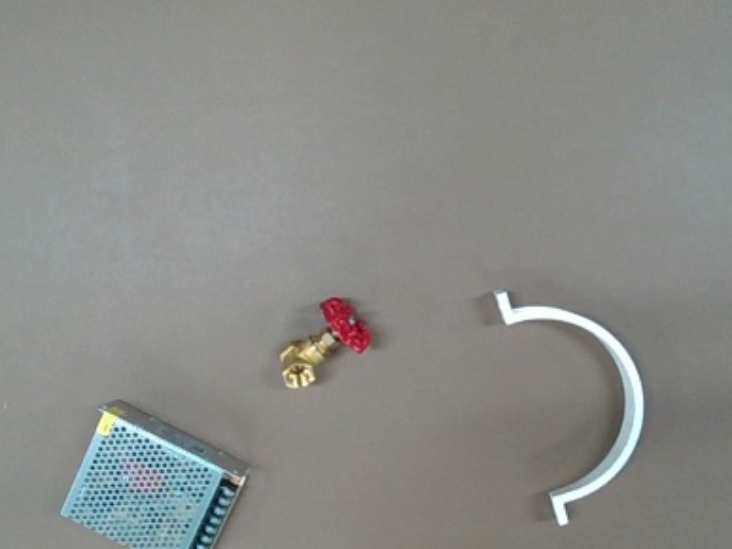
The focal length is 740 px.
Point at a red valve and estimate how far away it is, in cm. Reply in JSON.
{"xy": [345, 322], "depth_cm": 56.4}
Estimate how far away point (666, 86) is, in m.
0.569
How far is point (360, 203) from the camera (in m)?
0.595
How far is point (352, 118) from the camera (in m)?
0.585
